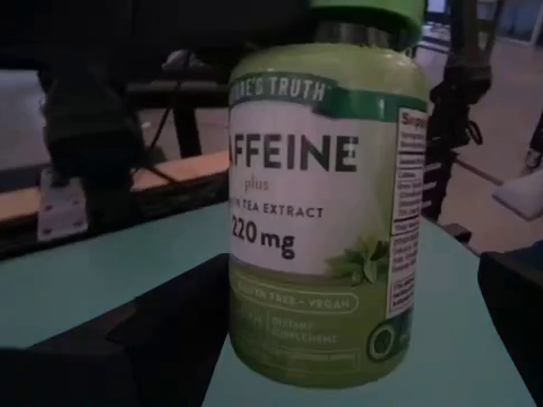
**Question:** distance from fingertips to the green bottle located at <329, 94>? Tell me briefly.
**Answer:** 56 mm away.

